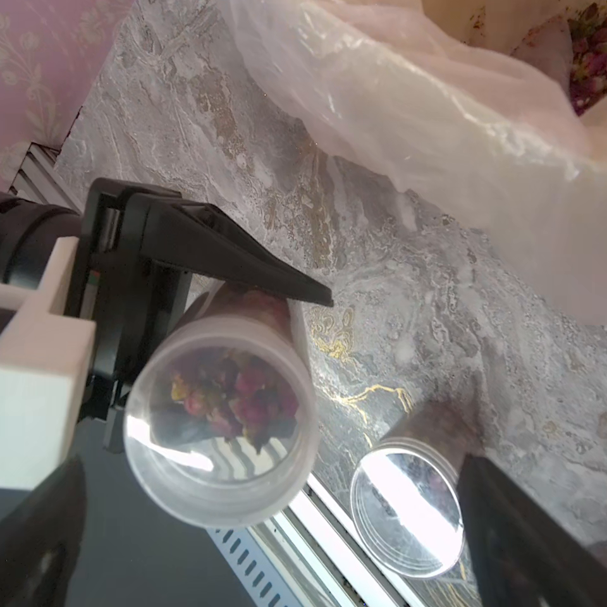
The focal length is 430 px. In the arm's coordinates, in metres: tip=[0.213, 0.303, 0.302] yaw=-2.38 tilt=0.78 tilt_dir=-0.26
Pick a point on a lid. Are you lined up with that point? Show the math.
Lid: pixel (401, 495)
Spot straight below the gripper: (435, 368)
Offset right in the image ≈ -0.008 m
Offset up in the image ≈ -0.056 m
Image right, in the arm's axes = (cos(yaw), sin(yaw)) = (cos(-2.38), sin(-2.38)) = (-0.724, -0.690)
Image up, in the arm's axes = (-sin(yaw), cos(yaw)) = (0.690, -0.724)
Move = offset right × image right + offset up × image up = -0.008 × (-0.724, -0.690) + (-0.056) × (0.690, -0.724) = (-0.033, 0.046) m
Goal = tip + move = (0.213, 0.303) + (-0.033, 0.046) = (0.180, 0.349) m
Length of the move = √((-0.033)² + 0.046²) = 0.057 m
Lined up (within 0.02 m)? 0.057 ≥ 0.02, so no
